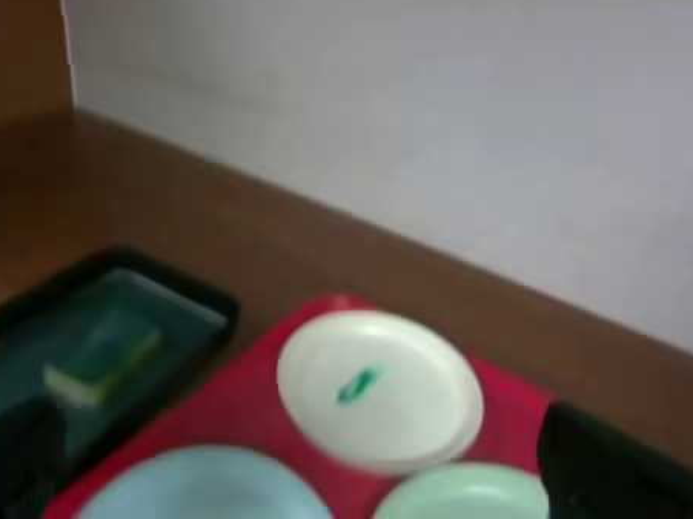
Input: Estimate the white plate at (380, 389)'s real width, not how big it looks in the image.
Options: 19 cm | 34 cm
Output: 19 cm
Input: Of the two, the mint plate at (472, 493) and the white plate at (380, 389), which one is farther back?
Options: the mint plate | the white plate
Output: the white plate
Input: Give an estimate of the distance between the mint plate at (472, 493) and the blue plate at (202, 485).
Options: 12 cm | 21 cm
Output: 21 cm
Input: How far is the blue plate at (202, 485) from me, looking through this camera?
Options: 17 cm | 12 cm | 37 cm | 25 cm
Output: 37 cm
